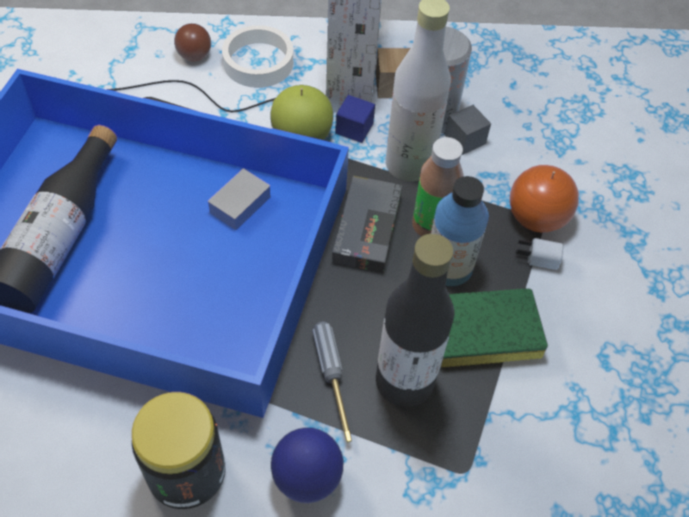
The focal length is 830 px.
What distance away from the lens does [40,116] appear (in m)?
1.012

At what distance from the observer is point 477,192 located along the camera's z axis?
802mm

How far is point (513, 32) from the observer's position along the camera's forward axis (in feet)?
3.749

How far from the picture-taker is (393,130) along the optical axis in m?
0.936

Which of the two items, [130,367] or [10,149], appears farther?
[10,149]

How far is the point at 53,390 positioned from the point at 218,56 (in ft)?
1.636

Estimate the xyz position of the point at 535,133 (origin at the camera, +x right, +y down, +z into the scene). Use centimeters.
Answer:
(23.9, -15.7, 103.7)

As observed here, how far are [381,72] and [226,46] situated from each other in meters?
0.209

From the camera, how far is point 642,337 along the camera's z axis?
2.878 ft

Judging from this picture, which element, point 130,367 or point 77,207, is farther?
point 77,207

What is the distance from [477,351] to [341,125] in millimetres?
338

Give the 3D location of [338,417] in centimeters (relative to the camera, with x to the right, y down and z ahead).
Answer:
(-0.5, 15.6, 81.2)

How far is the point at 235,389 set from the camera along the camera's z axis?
771 millimetres

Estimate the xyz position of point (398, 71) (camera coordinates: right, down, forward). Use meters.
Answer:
(0.057, -0.200, 0.881)

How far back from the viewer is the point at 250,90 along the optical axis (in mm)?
1060

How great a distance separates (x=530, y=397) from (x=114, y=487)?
0.413 meters

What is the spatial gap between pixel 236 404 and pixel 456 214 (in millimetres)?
284

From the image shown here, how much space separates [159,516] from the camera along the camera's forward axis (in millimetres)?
752

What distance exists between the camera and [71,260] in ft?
2.951

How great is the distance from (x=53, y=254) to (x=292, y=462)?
33.9 cm

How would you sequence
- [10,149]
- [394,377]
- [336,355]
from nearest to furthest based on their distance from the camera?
[394,377] < [336,355] < [10,149]

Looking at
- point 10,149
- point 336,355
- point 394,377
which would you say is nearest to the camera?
point 394,377

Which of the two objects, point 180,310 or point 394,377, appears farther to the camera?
point 180,310
